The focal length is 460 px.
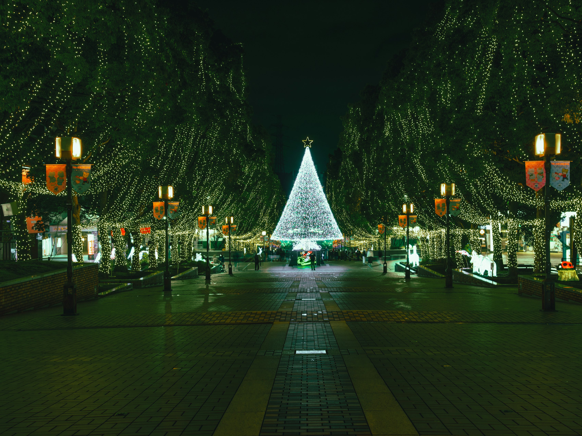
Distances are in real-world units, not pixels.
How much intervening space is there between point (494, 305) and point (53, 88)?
1558cm

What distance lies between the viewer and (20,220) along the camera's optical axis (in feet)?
78.9

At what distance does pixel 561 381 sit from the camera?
6.22m

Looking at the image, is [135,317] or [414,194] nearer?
[135,317]

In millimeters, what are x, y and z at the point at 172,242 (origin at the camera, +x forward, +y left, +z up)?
(45743, 11635, -2402)

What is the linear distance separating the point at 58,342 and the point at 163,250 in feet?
106

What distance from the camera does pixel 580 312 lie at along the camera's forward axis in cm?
1213

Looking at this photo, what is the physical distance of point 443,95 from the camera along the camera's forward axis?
25627 mm

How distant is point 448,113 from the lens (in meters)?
22.6

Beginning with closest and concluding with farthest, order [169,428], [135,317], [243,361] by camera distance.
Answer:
[169,428] → [243,361] → [135,317]

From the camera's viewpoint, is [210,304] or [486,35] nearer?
[210,304]

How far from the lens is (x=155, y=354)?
8110mm

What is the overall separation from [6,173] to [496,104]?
74.5 feet

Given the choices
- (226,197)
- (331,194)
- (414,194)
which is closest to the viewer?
(414,194)

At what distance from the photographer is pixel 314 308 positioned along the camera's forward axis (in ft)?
44.7

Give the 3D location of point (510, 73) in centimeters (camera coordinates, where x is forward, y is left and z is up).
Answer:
(1945, -935, 613)

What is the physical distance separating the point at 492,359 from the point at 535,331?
2917 mm

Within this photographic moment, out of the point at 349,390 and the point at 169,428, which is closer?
the point at 169,428

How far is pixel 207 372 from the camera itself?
6.90 metres

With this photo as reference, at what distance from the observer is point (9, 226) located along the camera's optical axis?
3403 cm

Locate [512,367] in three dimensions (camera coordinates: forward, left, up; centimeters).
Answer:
(696, -338, -227)

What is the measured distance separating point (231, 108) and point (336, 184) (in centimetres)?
3581

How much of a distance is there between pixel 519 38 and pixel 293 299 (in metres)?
13.5
